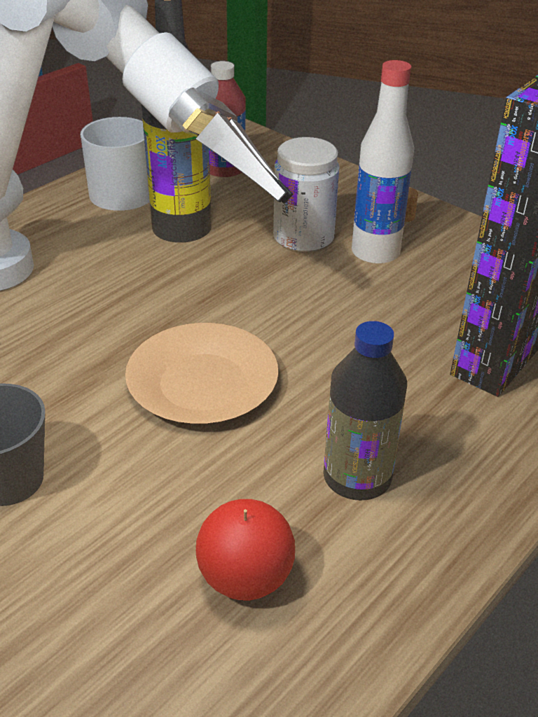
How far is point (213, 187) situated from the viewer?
1165 mm

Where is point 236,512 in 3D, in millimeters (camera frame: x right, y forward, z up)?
(-25, 645, -117)

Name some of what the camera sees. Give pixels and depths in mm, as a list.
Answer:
- jar (311, 195): 988 mm

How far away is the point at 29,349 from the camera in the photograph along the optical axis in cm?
89.7

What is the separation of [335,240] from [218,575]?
547mm

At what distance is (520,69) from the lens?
3.583 m

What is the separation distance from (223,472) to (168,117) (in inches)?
13.45

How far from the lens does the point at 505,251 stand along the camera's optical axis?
0.757 m

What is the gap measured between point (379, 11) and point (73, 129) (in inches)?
55.29

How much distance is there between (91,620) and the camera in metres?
0.653

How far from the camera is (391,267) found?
1.023 m

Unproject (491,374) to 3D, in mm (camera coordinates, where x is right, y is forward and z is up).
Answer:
(219, 840, -16)

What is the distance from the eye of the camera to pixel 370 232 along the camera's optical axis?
3.296ft

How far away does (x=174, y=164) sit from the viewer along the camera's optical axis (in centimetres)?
98.8

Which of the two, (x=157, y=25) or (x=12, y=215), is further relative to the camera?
(x=12, y=215)

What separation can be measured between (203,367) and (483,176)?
8.256ft

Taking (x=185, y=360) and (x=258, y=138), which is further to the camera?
(x=258, y=138)

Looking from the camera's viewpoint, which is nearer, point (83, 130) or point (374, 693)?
point (374, 693)
